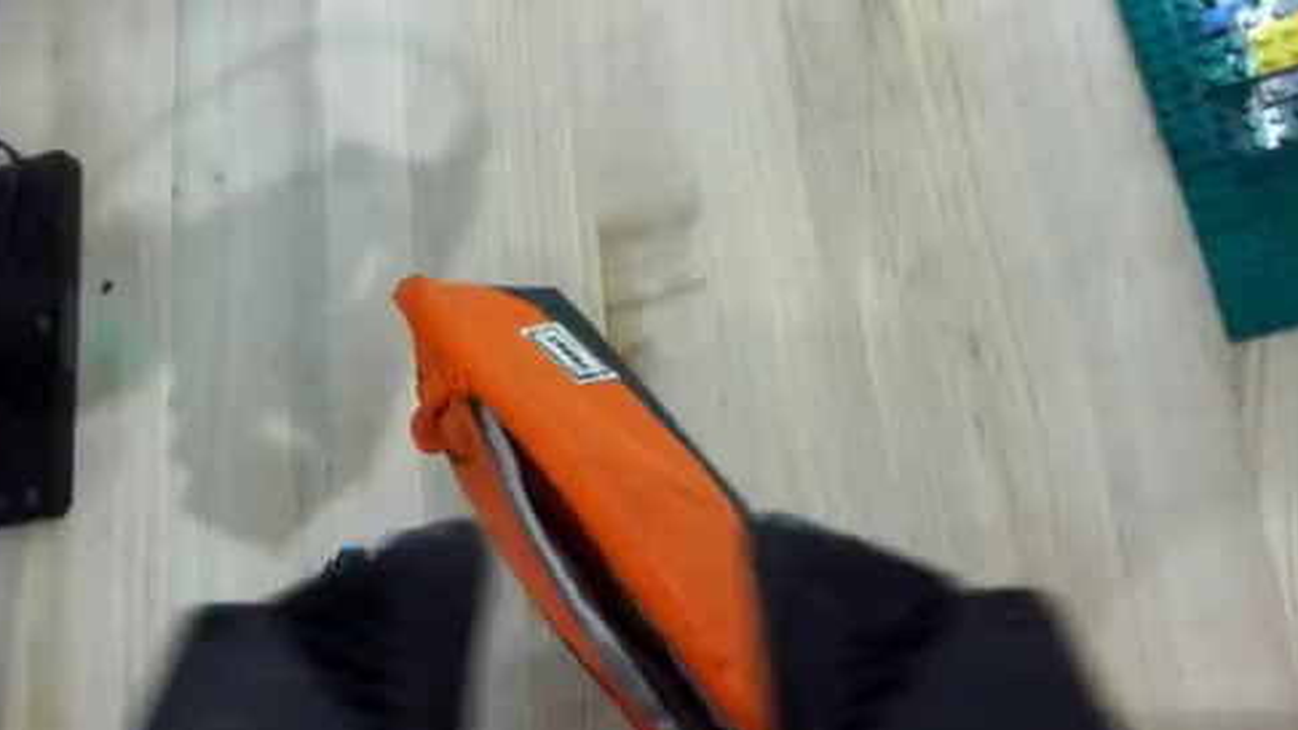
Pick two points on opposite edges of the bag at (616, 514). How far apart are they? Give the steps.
Real span ≈ 7.6 cm
Endpoints: (525, 587), (694, 452)
Span in pixels = √((694 − 525)² + (587 − 452)²) = 216 px
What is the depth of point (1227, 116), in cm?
36.0
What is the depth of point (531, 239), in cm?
44.3
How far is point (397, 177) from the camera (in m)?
0.471
